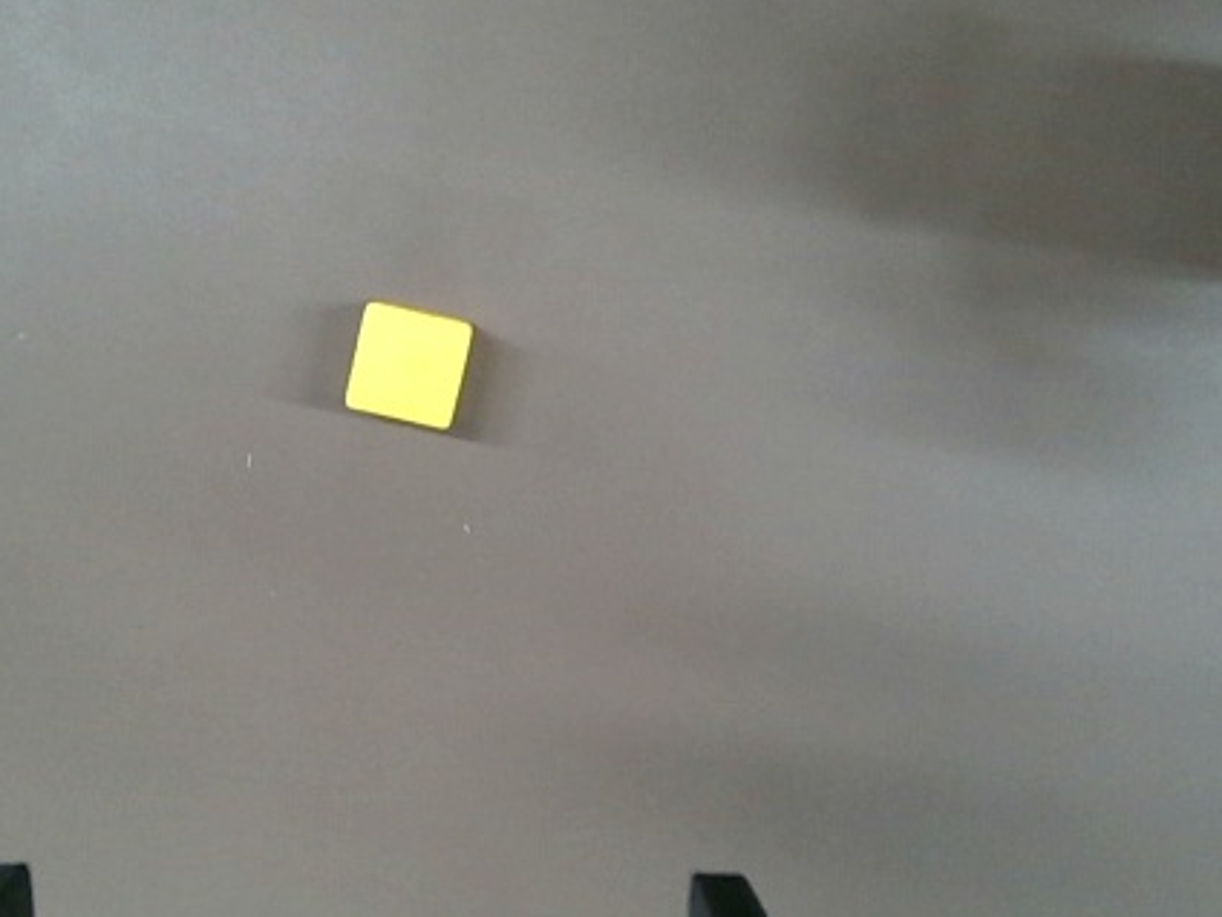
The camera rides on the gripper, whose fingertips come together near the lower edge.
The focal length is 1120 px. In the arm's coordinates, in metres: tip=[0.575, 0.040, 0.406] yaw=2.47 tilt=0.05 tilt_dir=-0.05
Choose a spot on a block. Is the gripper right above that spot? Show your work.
Block: pixel (410, 353)
Where the gripper would land: (452, 492)
Offset right in the picture ≈ -0.017 m
Offset up in the picture ≈ 0.072 m
Picture right, in the arm's axes = (cos(yaw), sin(yaw)) = (cos(2.47), sin(2.47)) = (-0.783, 0.622)
Picture up, in the arm's axes = (-sin(yaw), cos(yaw)) = (-0.622, -0.783)
Move = offset right × picture right + offset up × picture up = -0.017 × (-0.783, 0.622) + 0.072 × (-0.622, -0.783) = (-0.031, -0.067) m
Goal = tip + move = (0.575, 0.040) + (-0.031, -0.067) = (0.544, -0.027) m
Length of the move = √((-0.031)² + (-0.067)²) = 0.074 m
Lined up (within 0.02 m)? 0.074 ≥ 0.02, so no
